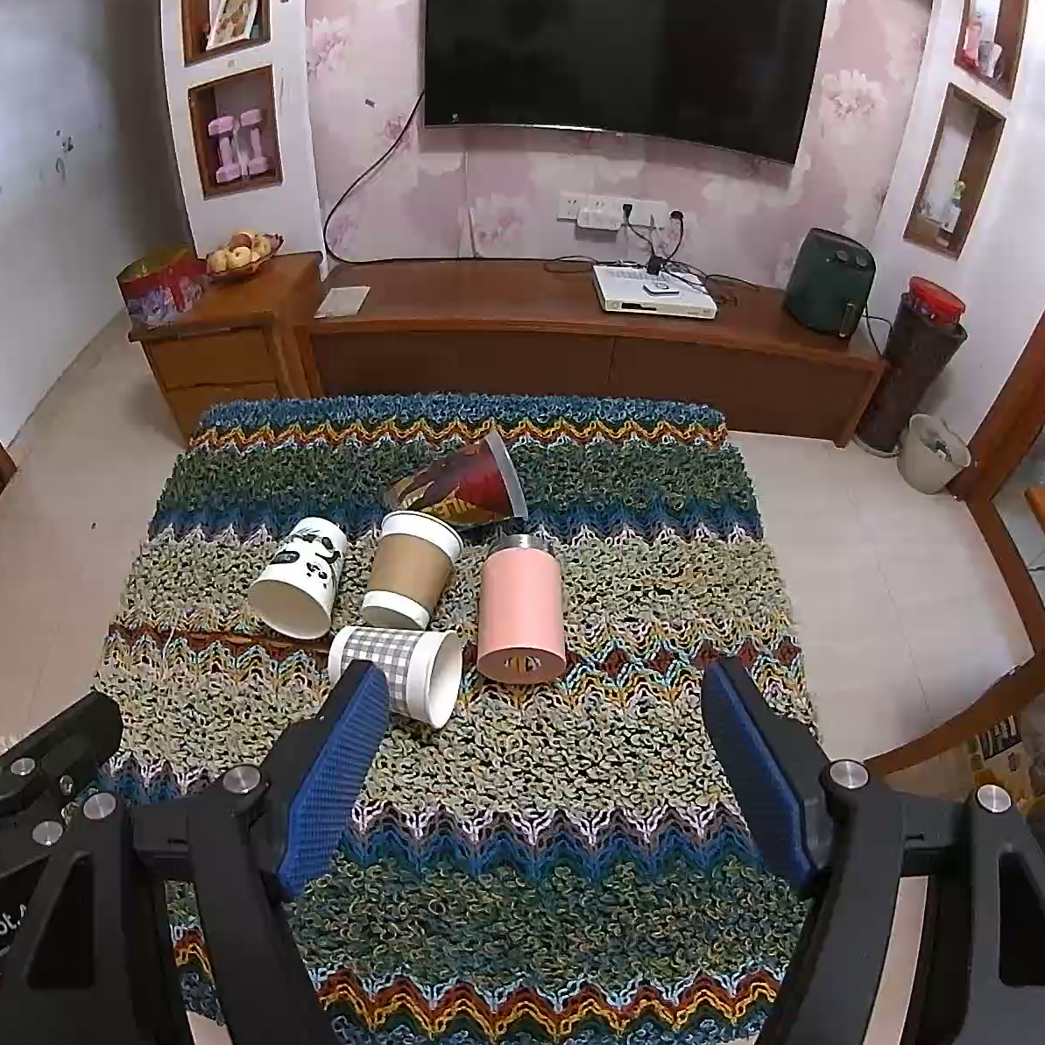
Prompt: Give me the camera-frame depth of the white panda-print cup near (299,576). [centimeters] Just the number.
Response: 37.8

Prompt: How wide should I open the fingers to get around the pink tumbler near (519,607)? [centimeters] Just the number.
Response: 6.3

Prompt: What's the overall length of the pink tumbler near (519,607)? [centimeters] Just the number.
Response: 11.8

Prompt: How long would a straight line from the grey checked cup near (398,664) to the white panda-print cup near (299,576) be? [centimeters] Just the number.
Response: 10.8

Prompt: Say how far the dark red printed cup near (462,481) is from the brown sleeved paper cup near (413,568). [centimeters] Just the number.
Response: 9.1

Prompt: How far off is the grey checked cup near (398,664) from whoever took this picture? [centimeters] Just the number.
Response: 34.8

